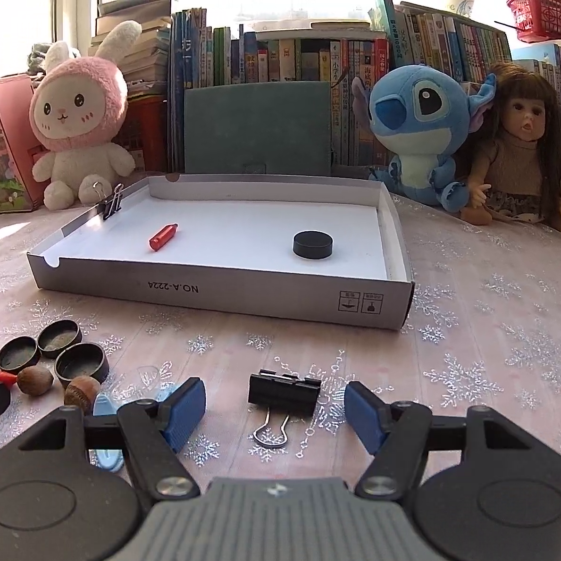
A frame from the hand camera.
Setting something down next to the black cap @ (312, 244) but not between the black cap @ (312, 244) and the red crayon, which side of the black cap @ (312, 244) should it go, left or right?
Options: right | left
right
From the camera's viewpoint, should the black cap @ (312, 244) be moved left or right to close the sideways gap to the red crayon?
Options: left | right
left
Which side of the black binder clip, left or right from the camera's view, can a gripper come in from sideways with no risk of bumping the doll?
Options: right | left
left
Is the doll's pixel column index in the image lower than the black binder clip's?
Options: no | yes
no
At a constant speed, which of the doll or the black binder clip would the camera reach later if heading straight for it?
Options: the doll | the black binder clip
the doll
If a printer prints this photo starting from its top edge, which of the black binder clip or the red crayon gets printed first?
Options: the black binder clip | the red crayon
the red crayon
